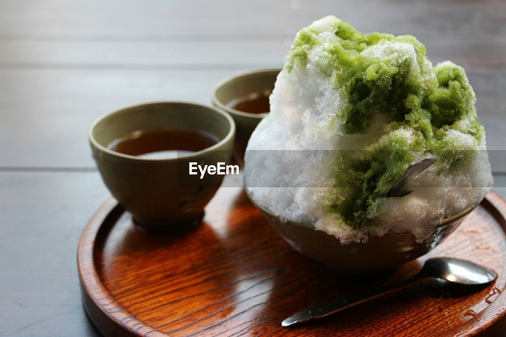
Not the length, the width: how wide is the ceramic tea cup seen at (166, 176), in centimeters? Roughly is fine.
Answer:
8 centimetres
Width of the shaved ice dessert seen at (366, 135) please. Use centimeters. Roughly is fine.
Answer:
12 centimetres
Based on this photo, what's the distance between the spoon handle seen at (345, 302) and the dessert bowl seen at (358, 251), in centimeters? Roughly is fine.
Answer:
3 centimetres
